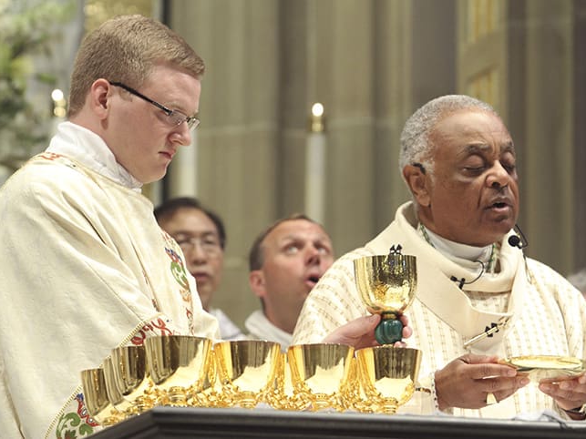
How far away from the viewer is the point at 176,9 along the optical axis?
51.9ft

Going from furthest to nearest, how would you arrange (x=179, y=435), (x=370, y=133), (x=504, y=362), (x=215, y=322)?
(x=370, y=133) → (x=215, y=322) → (x=504, y=362) → (x=179, y=435)

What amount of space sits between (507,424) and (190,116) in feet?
8.19

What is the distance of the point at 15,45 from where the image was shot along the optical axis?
12.9 meters

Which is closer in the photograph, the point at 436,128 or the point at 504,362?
the point at 504,362

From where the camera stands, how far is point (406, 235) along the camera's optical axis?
9.23m

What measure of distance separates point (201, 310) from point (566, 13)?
26.8ft

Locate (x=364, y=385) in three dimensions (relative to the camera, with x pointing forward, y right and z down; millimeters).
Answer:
(6509, 172, 397)

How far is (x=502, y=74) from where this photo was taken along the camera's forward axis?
1609 centimetres

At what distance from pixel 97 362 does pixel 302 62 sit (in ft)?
28.6

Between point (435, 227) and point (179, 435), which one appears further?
point (435, 227)

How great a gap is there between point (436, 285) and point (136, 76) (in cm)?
149

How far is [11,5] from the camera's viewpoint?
1362 centimetres

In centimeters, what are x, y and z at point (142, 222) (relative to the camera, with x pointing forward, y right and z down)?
(810, -45, 1)

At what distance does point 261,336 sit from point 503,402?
358 centimetres

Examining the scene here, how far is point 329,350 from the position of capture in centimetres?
636

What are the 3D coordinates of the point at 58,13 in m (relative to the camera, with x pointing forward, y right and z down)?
(13.62, -1.17, -1.03)

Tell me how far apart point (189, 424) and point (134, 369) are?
547 mm

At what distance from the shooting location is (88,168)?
802cm

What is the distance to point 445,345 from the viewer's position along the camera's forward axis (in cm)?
895

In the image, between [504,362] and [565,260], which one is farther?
[565,260]

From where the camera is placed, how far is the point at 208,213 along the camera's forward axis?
1299cm

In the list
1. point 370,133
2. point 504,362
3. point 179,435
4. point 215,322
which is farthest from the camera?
point 370,133
